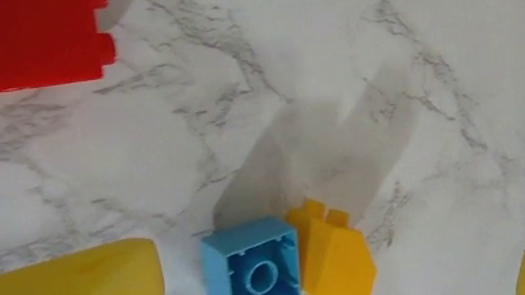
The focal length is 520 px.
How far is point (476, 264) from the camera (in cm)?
32.6
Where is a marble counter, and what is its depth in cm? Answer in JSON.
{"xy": [471, 95], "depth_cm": 30.4}
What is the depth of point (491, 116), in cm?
31.9
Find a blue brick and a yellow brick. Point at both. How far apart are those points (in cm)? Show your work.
Blue brick: at (253, 276), depth ~ 19.8 cm
Yellow brick: at (335, 255), depth ~ 20.5 cm
Difference across the image ~ 3.2 cm
Depth difference = 20.5 - 19.8 = 0.7 cm
Straight-line distance = sqrt(difference across the image**2 + depth difference**2) = sqrt(3.2**2 + 0.7**2) = 3.3 cm
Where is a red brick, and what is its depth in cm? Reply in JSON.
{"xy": [11, 28], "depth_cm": 12.7}
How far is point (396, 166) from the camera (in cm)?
26.9
